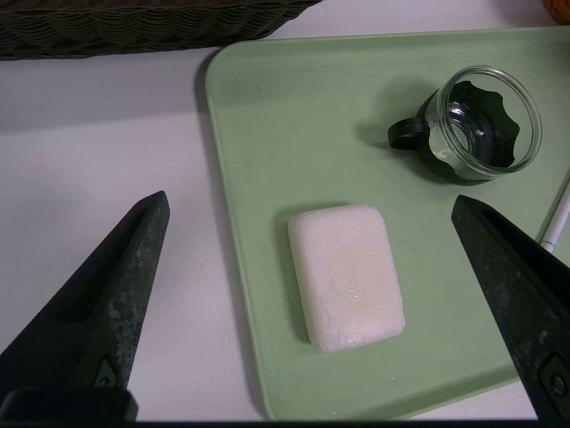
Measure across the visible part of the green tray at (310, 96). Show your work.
True span: about 28.2 cm
Opposite edges: (428, 33), (448, 402)
Span in pixels = sqrt((448 - 428)^2 + (402 - 33)^2) = 370 px
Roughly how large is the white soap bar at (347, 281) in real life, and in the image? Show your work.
True span: about 8.4 cm
Opposite edges: (332, 208), (361, 345)
Span in pixels = sqrt((361 - 332)^2 + (345 - 208)^2) = 140 px
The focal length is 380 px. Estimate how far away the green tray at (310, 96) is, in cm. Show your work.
Depth = focal length * true span / span in pixels = 380 * 28.2 / 370 = 29.0 cm
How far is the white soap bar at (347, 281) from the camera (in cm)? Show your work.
Depth = focal length * true span / span in pixels = 380 * 8.4 / 140 = 22.8 cm
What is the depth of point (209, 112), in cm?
26.3
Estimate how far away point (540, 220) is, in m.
0.304
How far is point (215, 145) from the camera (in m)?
0.257
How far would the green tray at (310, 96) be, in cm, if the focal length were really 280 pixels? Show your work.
Depth = focal length * true span / span in pixels = 280 * 28.2 / 370 = 21.3 cm
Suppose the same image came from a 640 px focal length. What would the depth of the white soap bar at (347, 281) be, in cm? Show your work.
Depth = focal length * true span / span in pixels = 640 * 8.4 / 140 = 38.4 cm
